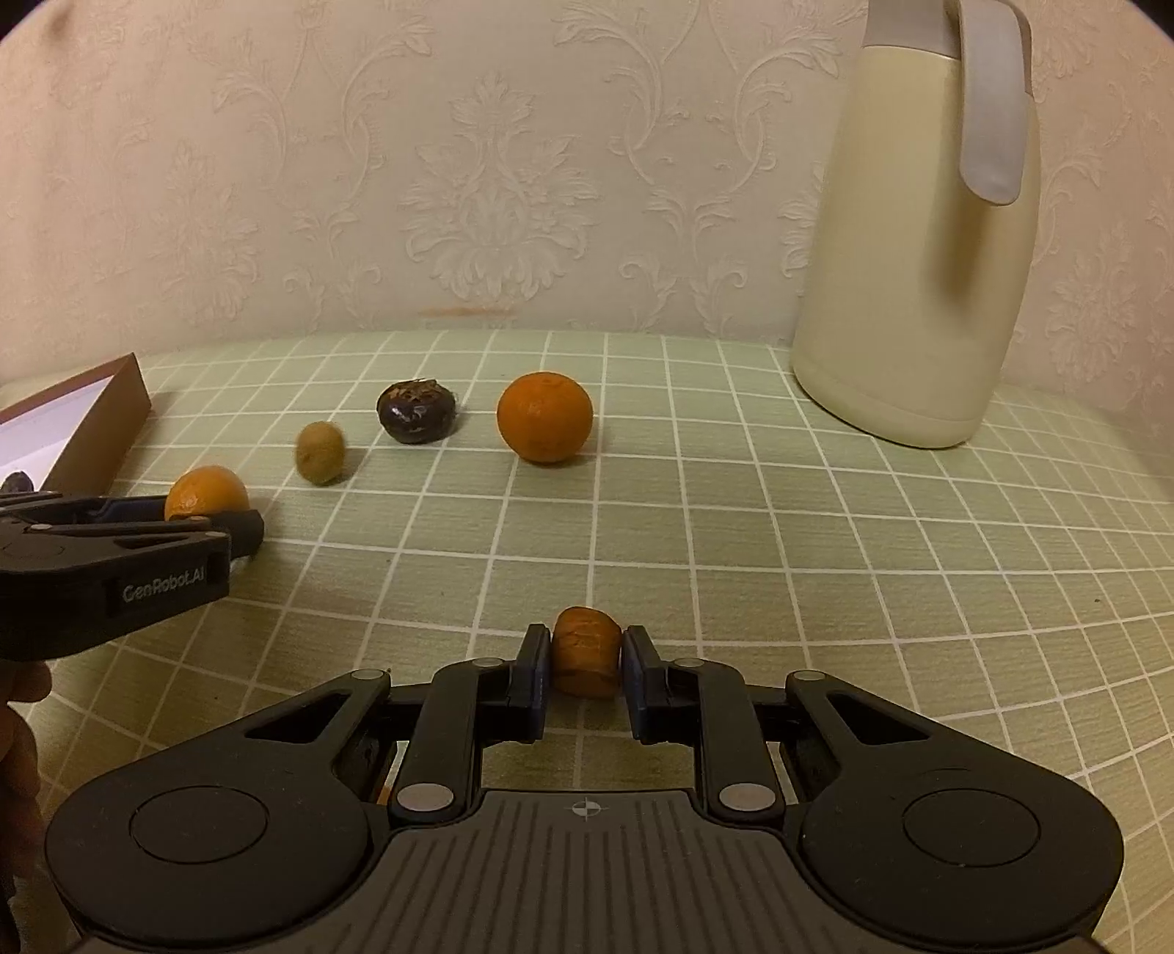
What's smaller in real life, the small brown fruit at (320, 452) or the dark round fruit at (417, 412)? small brown fruit
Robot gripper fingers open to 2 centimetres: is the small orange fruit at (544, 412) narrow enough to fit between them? no
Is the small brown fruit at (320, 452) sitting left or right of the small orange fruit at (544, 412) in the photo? left
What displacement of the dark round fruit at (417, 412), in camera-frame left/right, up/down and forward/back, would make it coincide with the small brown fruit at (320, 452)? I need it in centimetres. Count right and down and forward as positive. -3.8, 2.2, -3.0
